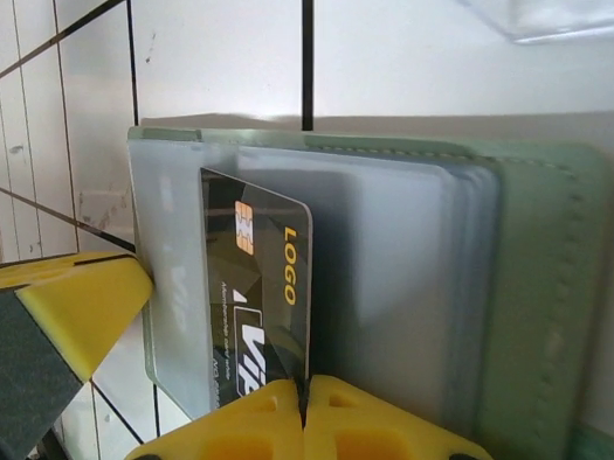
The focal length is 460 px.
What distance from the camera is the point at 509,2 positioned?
0.069m

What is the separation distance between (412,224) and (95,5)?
0.606ft

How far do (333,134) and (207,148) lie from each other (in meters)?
0.043

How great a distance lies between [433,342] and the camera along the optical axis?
0.260 ft

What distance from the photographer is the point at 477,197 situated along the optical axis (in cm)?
7.1

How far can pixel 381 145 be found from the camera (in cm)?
8.6

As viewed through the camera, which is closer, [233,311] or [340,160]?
[340,160]

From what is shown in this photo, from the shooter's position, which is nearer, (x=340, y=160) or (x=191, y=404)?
(x=340, y=160)

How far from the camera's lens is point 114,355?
0.779 ft

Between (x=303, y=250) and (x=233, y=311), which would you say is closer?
(x=303, y=250)

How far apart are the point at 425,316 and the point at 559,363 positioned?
2.1cm

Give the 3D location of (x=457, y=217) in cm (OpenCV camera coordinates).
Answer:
(2.4, -0.2, 7.3)

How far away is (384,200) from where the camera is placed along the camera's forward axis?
0.083 meters

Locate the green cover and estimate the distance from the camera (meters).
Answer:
(540, 301), 0.069 meters

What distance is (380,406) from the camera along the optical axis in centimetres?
7.6

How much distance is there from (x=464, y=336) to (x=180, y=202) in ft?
0.305

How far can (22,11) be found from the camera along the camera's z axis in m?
0.291

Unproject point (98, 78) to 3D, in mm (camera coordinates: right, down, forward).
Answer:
(-92, -67, 202)
